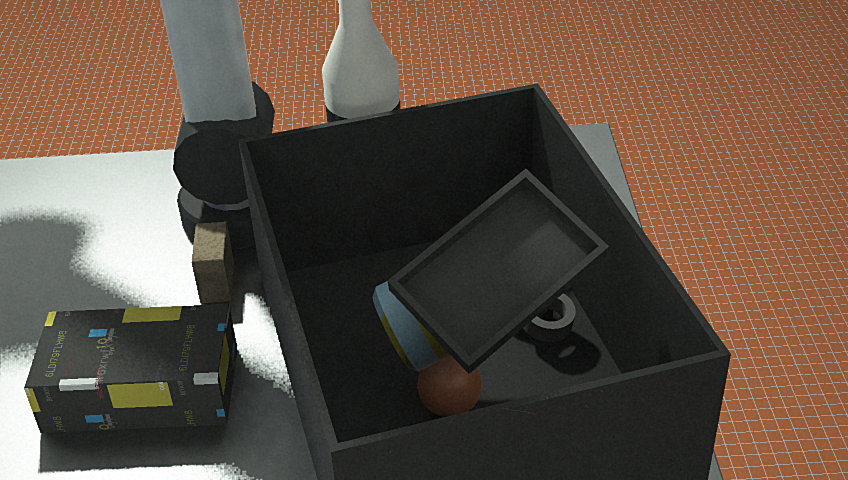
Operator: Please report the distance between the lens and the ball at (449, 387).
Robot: 39.0 inches
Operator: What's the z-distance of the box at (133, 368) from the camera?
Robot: 39.7 inches
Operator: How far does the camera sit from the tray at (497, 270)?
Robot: 37.5 inches
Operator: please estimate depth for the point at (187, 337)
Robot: 40.8 inches
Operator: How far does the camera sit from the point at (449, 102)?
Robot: 44.1 inches
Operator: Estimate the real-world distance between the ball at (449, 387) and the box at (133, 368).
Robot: 10.9 inches
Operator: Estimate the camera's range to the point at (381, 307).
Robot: 38.0 inches
